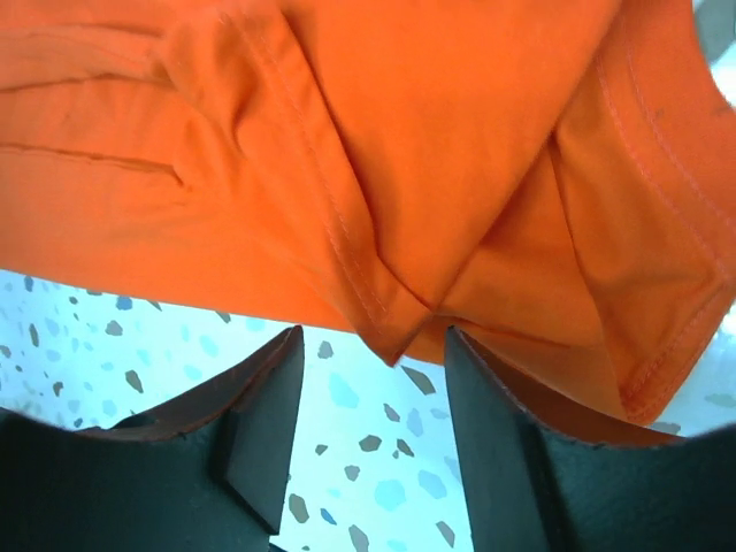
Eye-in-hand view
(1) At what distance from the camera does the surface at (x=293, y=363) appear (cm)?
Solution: 12.9
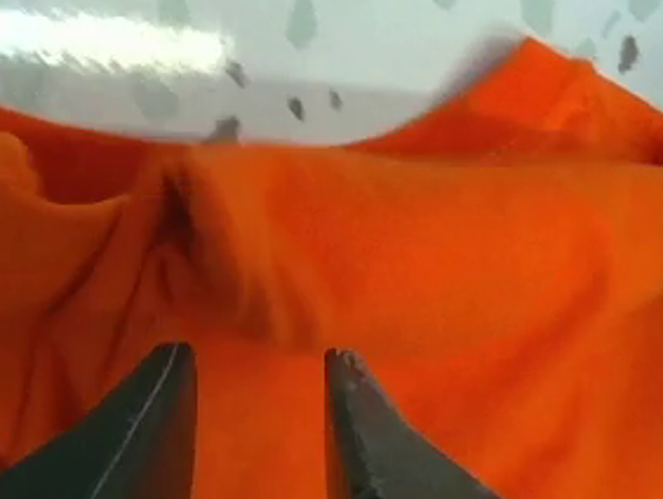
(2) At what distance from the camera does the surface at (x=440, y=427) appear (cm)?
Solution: 24.4
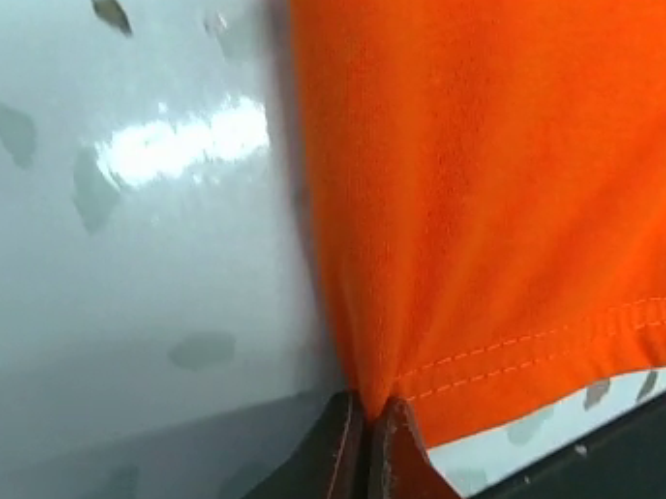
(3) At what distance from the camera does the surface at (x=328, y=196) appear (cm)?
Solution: 13.3
